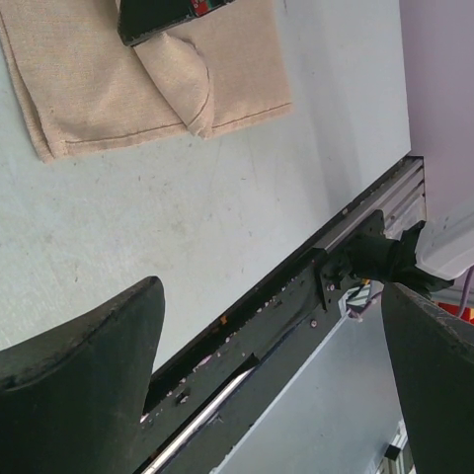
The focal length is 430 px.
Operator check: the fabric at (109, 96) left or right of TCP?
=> left
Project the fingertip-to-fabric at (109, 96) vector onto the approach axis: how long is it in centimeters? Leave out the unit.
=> 20
